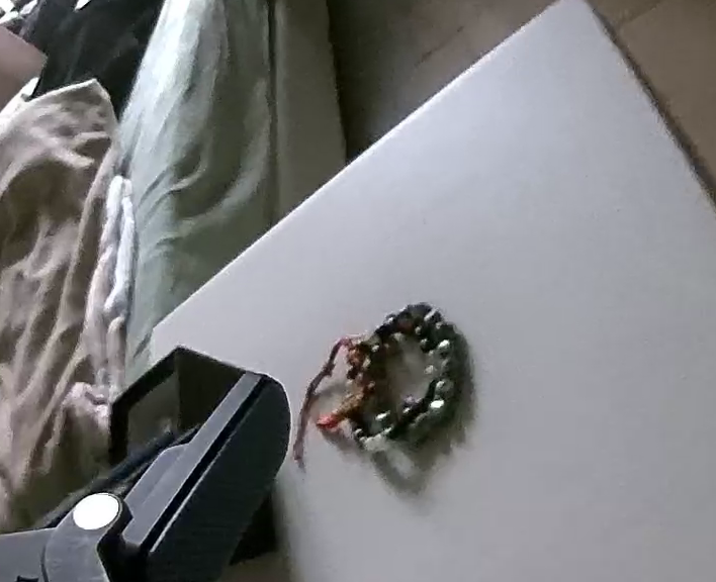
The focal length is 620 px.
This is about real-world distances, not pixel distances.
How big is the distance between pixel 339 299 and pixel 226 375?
8.9 centimetres

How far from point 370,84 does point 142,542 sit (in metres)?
1.288

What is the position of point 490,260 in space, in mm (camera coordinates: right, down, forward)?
(62, -14, 287)

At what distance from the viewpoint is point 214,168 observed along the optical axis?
0.764 meters

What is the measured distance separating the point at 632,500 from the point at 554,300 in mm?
91

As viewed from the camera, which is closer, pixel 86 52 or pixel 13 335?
pixel 13 335

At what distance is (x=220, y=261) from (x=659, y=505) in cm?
56.7

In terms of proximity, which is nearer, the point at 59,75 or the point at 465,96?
the point at 465,96

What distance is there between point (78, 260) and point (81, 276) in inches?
0.85

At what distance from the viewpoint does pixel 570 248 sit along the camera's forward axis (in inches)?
10.03

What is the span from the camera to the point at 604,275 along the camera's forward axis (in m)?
0.238

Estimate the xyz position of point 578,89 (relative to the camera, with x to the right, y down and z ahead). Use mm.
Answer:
(105, -98, 277)

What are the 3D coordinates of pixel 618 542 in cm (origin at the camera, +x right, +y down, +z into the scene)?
(8.8, 9.5, 20.0)

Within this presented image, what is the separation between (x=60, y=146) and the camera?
30.18 inches

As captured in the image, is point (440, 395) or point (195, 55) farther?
point (195, 55)

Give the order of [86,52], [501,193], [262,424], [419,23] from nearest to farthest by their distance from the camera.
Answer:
[262,424] < [501,193] < [86,52] < [419,23]

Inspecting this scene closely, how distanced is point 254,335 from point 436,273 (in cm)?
15.9

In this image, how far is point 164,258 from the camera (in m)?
0.635

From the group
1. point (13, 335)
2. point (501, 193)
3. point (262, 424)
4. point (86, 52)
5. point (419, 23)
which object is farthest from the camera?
point (419, 23)

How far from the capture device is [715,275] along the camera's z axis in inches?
7.88

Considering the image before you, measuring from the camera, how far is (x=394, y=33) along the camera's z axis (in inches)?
50.72

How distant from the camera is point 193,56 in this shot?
85.6 centimetres

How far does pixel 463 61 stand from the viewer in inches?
42.50
